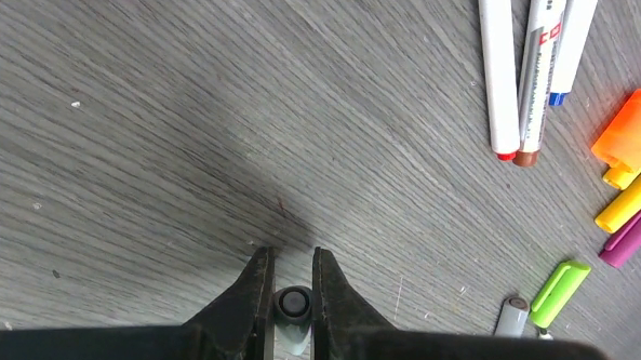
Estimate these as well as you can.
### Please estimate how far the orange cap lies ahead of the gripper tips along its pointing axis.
roughly 5.7 centimeters

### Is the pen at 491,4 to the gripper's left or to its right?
right

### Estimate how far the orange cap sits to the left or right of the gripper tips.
14.4 centimeters to the right

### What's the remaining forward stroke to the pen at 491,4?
roughly 5.0 centimeters

